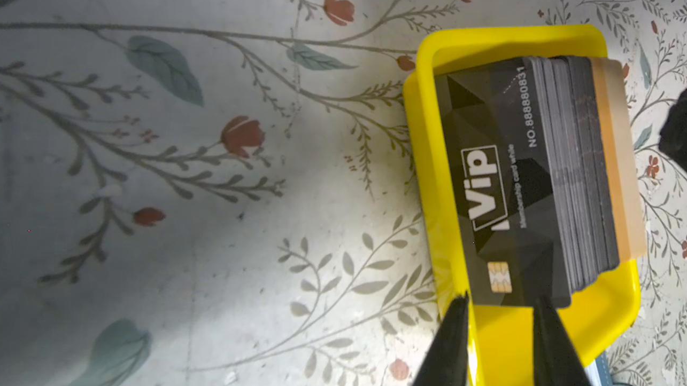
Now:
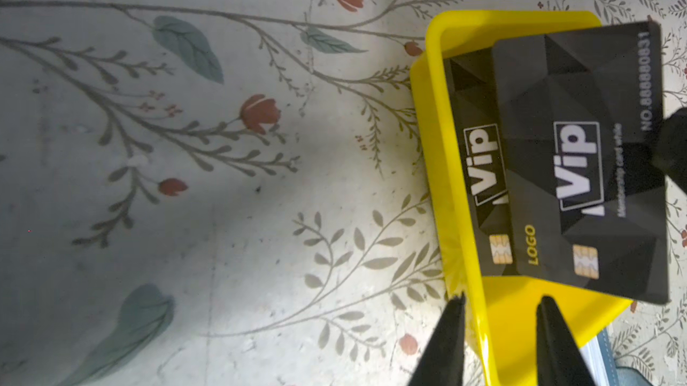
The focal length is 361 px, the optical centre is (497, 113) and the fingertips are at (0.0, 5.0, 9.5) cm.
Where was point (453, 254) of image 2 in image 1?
[446, 275]
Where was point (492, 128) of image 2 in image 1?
[491, 150]
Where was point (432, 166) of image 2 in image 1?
[424, 185]
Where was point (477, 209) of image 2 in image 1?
[474, 234]
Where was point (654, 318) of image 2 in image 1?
[652, 332]
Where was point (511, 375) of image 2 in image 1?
out of view
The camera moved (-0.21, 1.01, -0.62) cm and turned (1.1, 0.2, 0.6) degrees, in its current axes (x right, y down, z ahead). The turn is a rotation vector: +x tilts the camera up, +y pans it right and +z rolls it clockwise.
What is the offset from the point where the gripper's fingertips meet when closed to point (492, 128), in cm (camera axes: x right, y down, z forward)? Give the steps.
Same point in image 1: (491, 150)
Lens distortion: small
Corrected for the turn = (491, 150) rotated by (-1.1, -0.2, -0.6) degrees = (490, 157)
Shift in y = 157 - 128 = 29 px
Pixels from centre = 157 - 113 = 44 px
Depth = (focal length × move down - pixels from centre × move ahead) / shift = (361 × 1.01 - 44 × (-0.62)) / 29 = (364.61 - (-27.28)) / 29 = 391.89 / 29 = 13.5 cm
Right of the camera = (x - centre x) × depth / focal length = (492 - 497) × 13.5 / 361 = -0.2 cm
Down from the camera = (y - centre y) × depth / focal length = (128 - 113) × 13.5 / 361 = 0.6 cm
Offset = (right, down, depth) - fingertips = (-0.2, 0.6, 13.5) - (0.0, 5.0, 9.5) = (-0.2, -4.4, 4.0) cm
Between the fingers? no
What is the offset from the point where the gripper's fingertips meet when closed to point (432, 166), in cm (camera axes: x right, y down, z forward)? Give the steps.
Same point in image 1: (424, 185)
Lens distortion: small
Corrected for the turn = (424, 185) rotated by (-1.1, -0.2, -0.6) degrees = (423, 193)
Shift in y = 193 - 166 = 27 px
Pixels from centre = 193 - 113 = 80 px
Depth = (focal length × move down - pixels from centre × move ahead) / shift = (361 × 1.01 - 80 × (-0.62)) / 27 = (364.61 - (-49.6)) / 27 = 414.21 / 27 = 15.3 cm
Right of the camera ≈ -2.8 cm
Down from the camera ≈ 2.1 cm
Offset = (right, down, depth) - fingertips = (-2.8, 2.1, 15.3) - (0.0, 5.0, 9.5) = (-2.8, -2.9, 5.8) cm
Between the fingers? no
